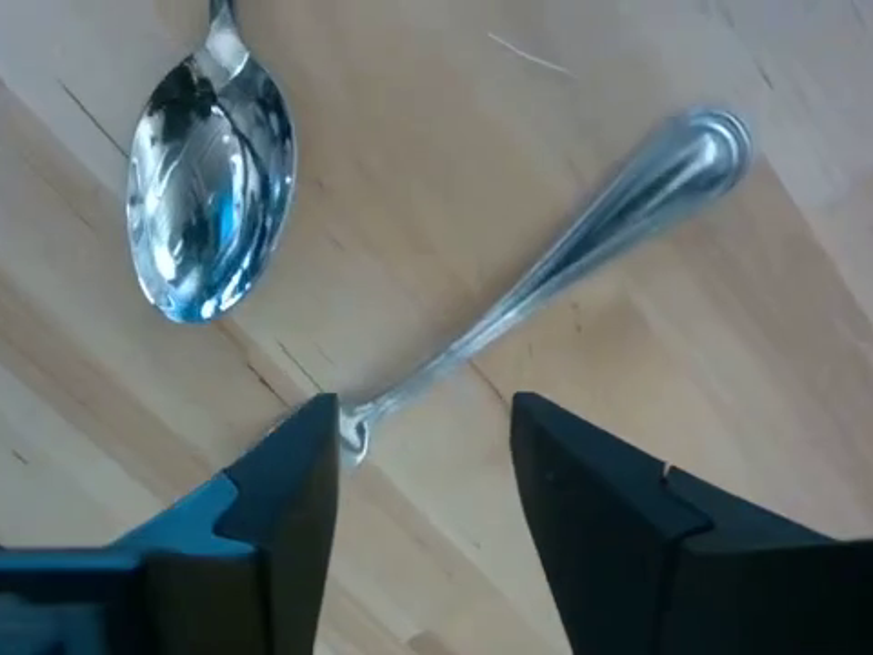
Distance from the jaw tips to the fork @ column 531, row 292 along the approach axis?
That'd be 6.0 centimetres.
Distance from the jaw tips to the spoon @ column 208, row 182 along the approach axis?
That'd be 4.8 centimetres.
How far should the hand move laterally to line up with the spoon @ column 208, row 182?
Just about 5.3 centimetres to the left.
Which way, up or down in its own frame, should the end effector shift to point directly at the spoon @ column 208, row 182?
Move up.
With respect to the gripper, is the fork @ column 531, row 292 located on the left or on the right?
That's right.
